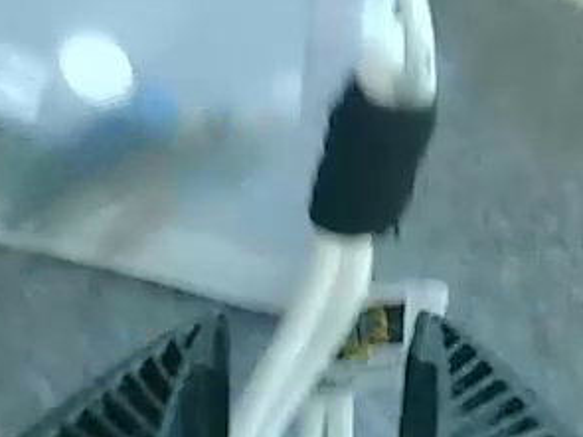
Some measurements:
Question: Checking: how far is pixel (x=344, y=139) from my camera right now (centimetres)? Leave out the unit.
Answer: 15.6

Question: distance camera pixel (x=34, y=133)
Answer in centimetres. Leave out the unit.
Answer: 22.2

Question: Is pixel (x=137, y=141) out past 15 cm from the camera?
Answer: Yes.

